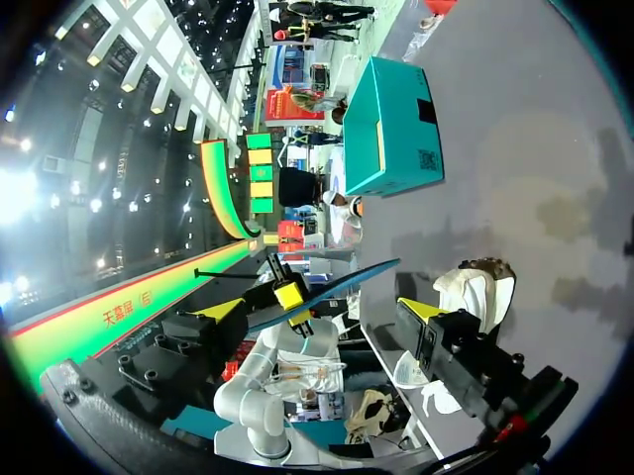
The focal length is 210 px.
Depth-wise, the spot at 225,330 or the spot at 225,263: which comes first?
Should be the spot at 225,330.

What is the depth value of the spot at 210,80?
5.72m, roughly.

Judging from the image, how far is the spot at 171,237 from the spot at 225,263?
The distance is about 2.47m.

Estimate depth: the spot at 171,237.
Depth: 5.62m.

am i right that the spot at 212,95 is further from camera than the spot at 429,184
Yes

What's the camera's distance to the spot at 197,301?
It's 6.39m away.

